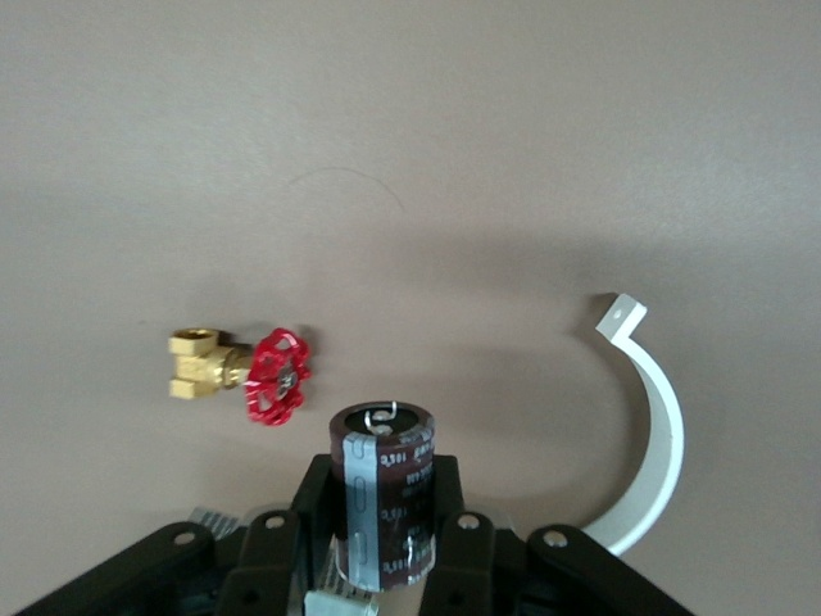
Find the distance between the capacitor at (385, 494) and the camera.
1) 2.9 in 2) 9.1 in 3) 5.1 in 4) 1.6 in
3

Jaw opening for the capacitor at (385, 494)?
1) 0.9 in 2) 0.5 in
1

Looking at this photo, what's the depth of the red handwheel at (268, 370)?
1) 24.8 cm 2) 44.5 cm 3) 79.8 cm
1

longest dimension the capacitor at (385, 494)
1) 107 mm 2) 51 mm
2

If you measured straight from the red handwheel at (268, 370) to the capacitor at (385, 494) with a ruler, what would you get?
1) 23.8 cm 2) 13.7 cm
2

